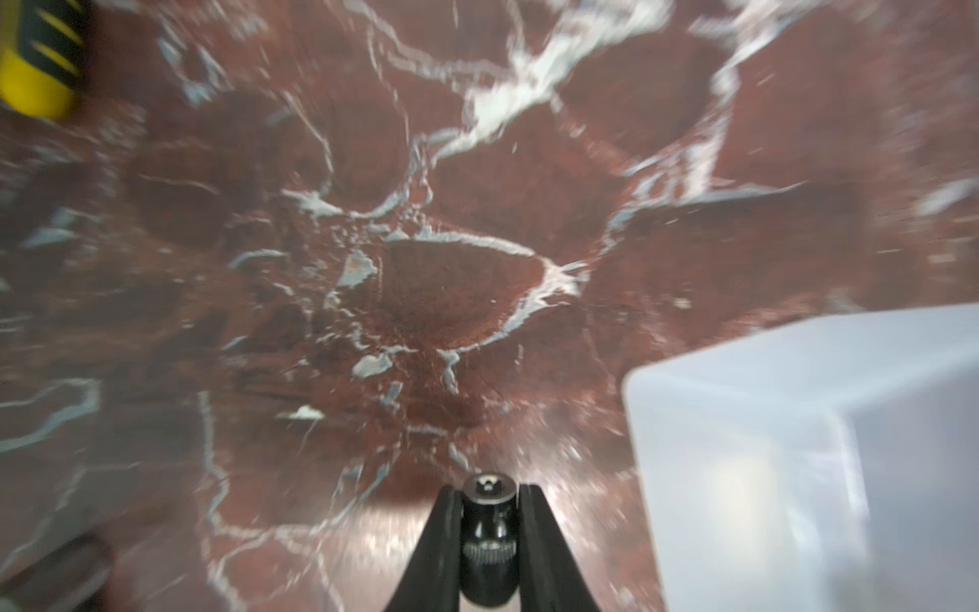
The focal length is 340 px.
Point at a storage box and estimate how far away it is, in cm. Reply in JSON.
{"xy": [794, 424], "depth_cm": 14.1}
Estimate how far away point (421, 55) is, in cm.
12.5
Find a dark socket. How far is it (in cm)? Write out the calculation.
Location: (488, 534)
Opposite edges: (461, 540), (518, 540)
Apparent size = 518 - 461 = 57 px
True size ≈ 1.2 cm
Depth = focal length * true size / apparent size = 340 * 1.2 / 57 = 7.2 cm
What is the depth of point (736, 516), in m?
0.136
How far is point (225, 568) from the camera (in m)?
0.114
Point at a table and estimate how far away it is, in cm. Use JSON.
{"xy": [477, 265], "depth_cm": 12.7}
